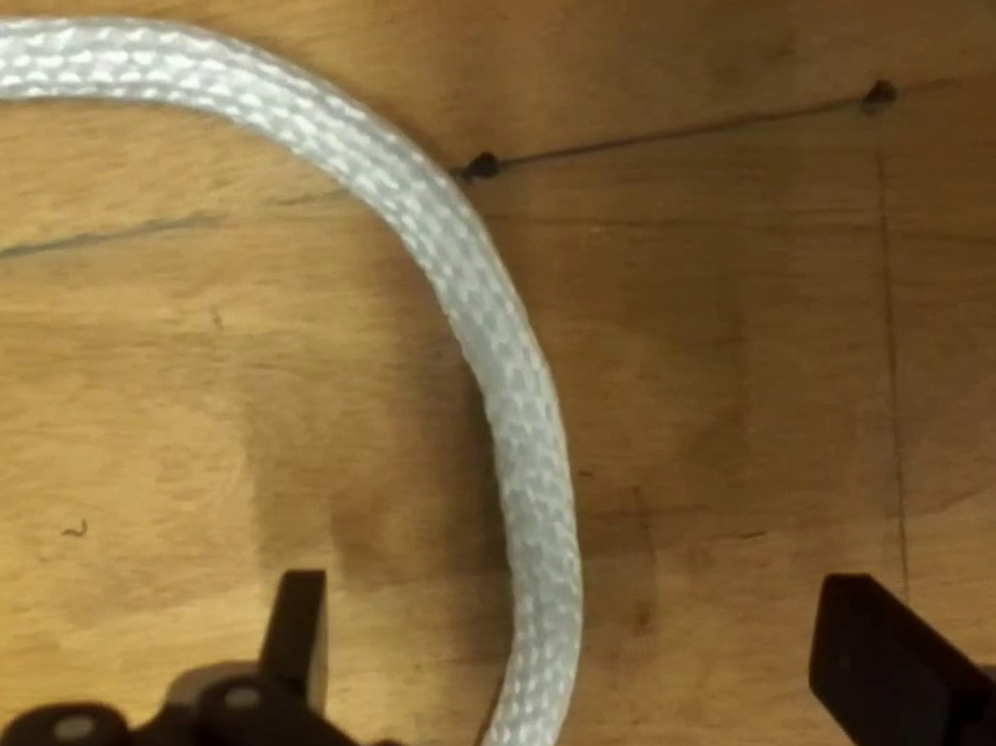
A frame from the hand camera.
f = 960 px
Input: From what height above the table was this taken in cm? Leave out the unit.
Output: 18
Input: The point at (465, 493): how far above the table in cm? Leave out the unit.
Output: 0
